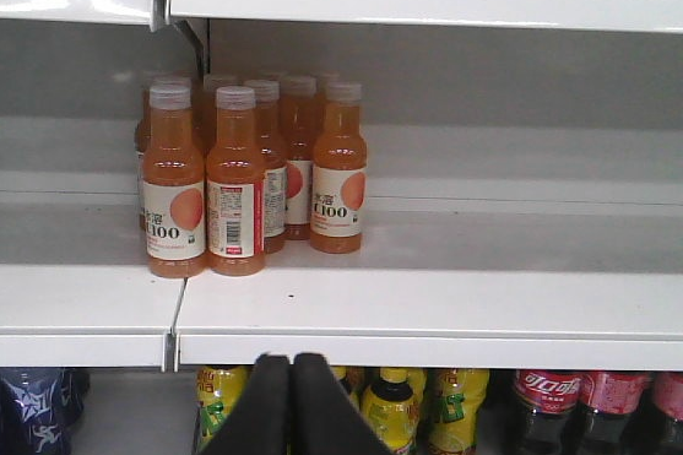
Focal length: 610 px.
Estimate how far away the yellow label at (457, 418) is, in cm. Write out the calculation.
Real size ≈ 5.7 cm
Endpoints: (431, 416), (476, 420)
Size in the image = √((476 − 431)² + (420 − 416)²) = 45 px
Depth = focal length × real size / size in the image = 610 × 5.7 / 45 = 77.3 cm
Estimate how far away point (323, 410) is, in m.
0.093
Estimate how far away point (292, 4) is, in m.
0.440
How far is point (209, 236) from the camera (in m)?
0.656
